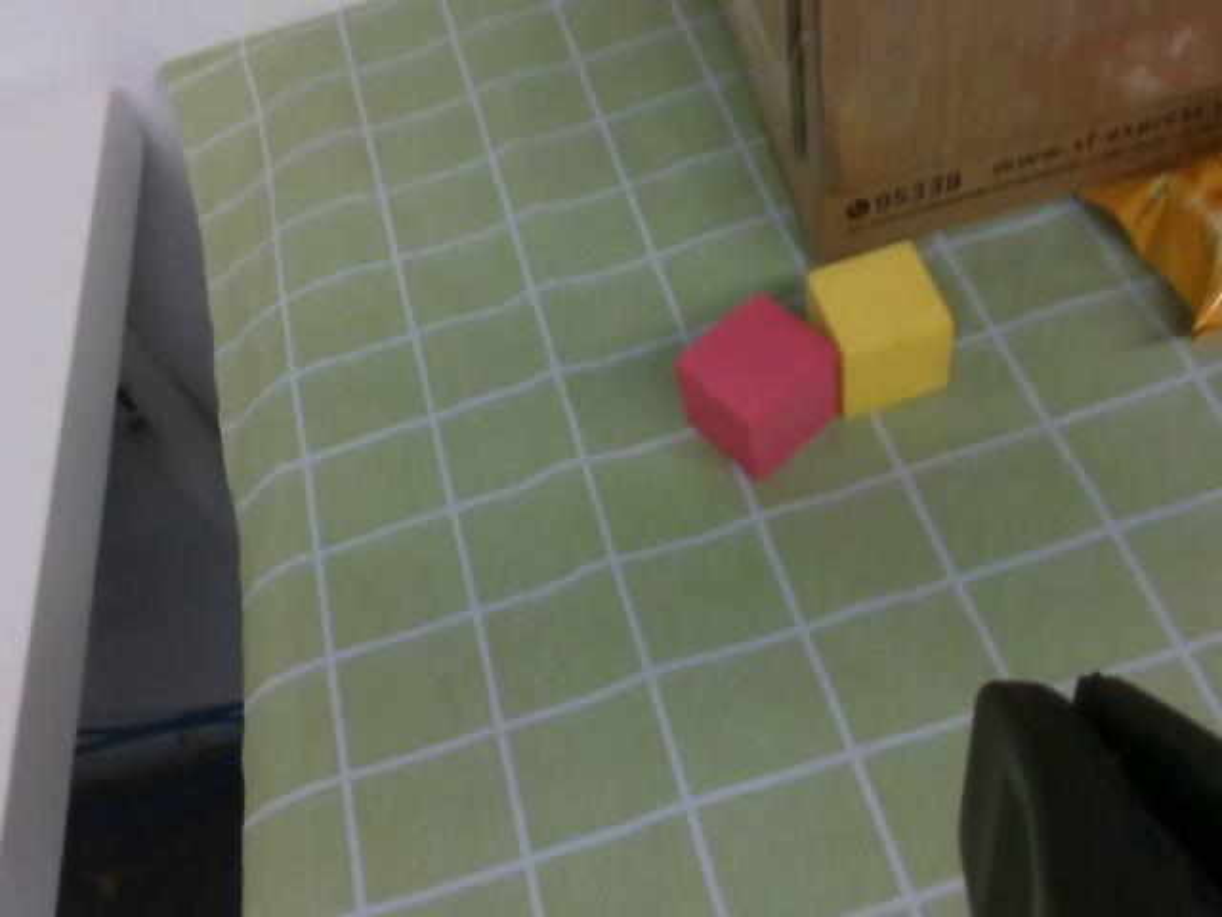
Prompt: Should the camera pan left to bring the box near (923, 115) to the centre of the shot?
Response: No

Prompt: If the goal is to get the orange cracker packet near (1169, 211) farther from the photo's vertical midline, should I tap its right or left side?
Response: Left

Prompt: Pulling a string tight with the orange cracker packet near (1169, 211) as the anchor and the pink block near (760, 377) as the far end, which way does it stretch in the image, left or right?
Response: Left

